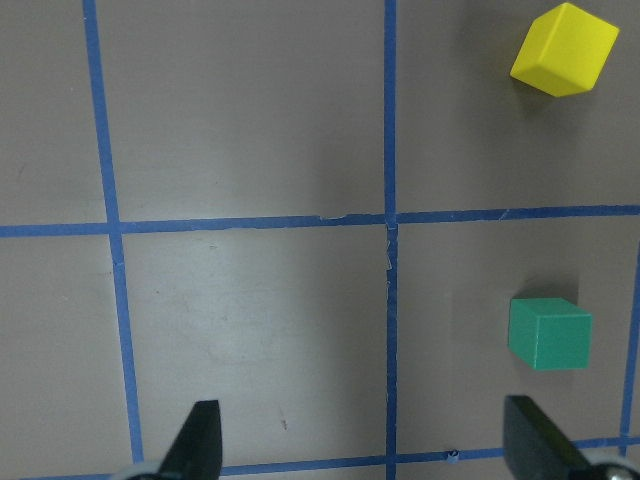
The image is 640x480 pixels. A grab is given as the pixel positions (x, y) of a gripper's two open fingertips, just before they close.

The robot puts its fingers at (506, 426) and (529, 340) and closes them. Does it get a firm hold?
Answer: No

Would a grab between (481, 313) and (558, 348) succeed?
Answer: No

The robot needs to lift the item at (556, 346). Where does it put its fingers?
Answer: [[526, 373], [552, 284]]

